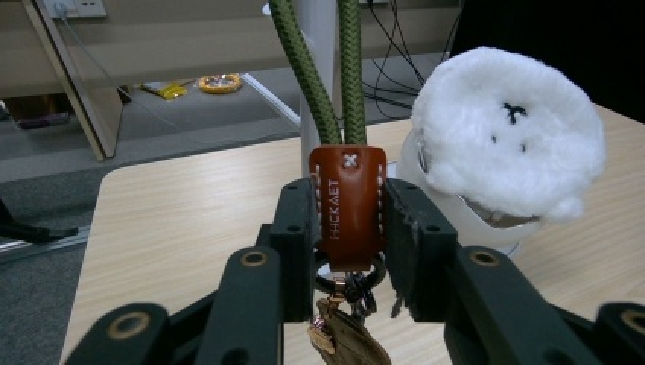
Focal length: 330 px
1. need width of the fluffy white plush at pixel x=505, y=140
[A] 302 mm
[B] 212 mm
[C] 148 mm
[C]
